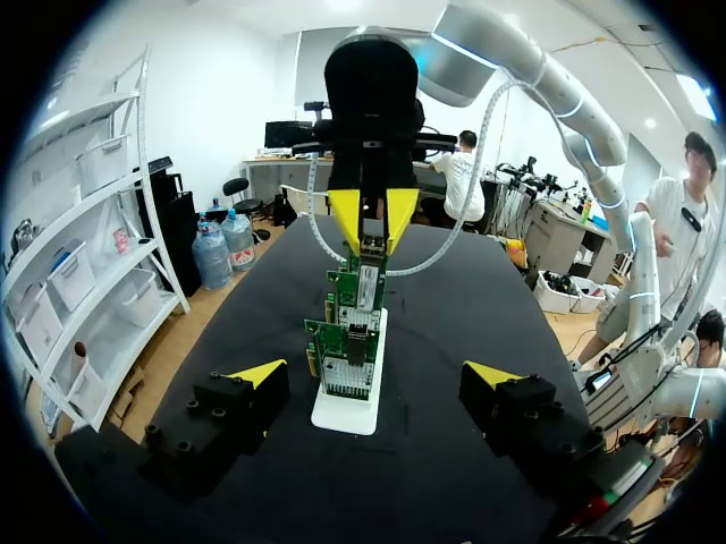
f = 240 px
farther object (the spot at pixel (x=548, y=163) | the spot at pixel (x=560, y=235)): the spot at pixel (x=548, y=163)
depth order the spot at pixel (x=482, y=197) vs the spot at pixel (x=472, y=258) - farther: the spot at pixel (x=482, y=197)
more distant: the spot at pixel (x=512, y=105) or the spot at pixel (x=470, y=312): the spot at pixel (x=512, y=105)
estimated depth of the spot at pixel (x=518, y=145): 231 centimetres
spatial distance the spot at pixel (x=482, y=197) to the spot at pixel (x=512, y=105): 159 centimetres
